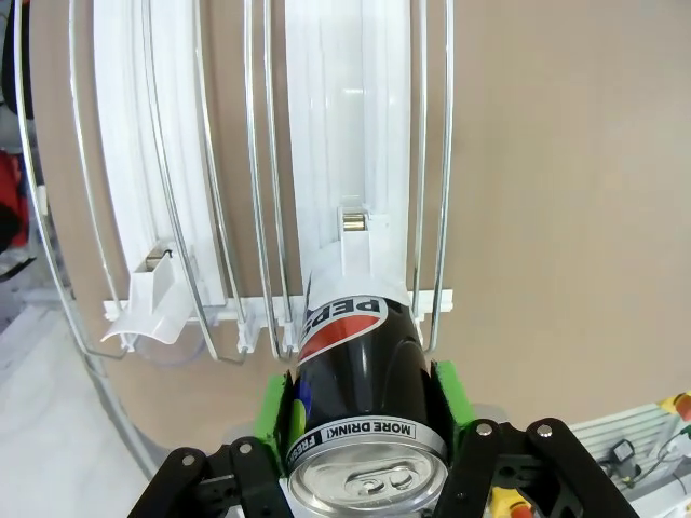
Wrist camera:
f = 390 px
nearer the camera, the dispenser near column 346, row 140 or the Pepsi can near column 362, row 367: The Pepsi can.
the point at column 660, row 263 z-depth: 25.7 centimetres.
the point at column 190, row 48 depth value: 17.4 centimetres.
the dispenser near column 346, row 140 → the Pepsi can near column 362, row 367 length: 13.0 centimetres.
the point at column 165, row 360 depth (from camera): 27.8 centimetres.
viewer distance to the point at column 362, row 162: 21.0 centimetres.
